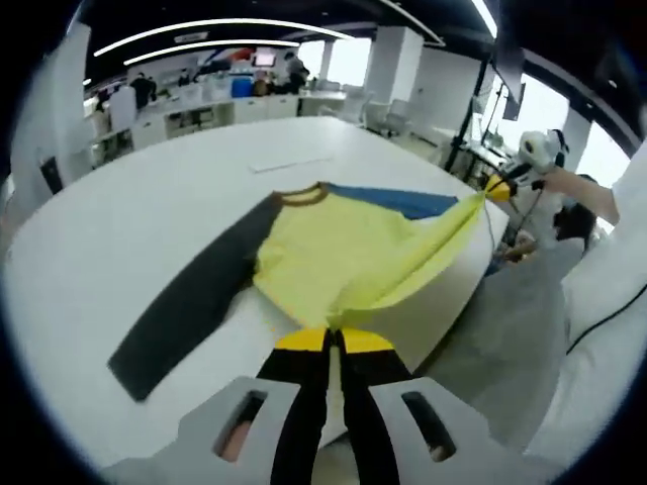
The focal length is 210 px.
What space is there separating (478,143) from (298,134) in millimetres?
1029

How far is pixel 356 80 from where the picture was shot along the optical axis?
4418mm

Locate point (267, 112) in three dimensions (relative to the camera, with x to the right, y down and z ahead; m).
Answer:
(-0.742, -1.420, 2.085)

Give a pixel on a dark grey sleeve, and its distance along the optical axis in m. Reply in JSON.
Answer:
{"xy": [188, 303], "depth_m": 0.240}

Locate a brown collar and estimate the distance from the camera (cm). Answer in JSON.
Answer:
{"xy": [304, 194], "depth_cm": 48.4}

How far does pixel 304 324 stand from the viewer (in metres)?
0.26

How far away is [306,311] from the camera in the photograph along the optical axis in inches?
10.70

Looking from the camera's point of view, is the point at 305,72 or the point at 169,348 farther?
the point at 305,72

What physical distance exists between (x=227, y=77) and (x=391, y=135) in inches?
115.45

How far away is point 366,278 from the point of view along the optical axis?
0.14 m

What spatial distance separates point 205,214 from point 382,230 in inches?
14.38

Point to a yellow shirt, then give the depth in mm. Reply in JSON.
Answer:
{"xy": [338, 248], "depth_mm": 371}

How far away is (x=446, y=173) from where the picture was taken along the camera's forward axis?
0.80m

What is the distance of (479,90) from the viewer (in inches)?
25.99

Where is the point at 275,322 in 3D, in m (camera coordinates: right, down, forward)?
(-0.073, 0.110, 0.253)

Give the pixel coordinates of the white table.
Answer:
[122, 232]

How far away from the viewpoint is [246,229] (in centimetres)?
36.5

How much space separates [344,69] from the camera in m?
4.50

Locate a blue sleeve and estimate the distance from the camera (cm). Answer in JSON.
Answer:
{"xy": [399, 200], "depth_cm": 53.4}

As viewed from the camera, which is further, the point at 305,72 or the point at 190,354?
the point at 305,72

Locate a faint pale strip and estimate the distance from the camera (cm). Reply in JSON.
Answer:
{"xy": [293, 162], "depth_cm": 61.7}

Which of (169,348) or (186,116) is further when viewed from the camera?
(186,116)

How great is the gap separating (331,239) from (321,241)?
0.02 metres
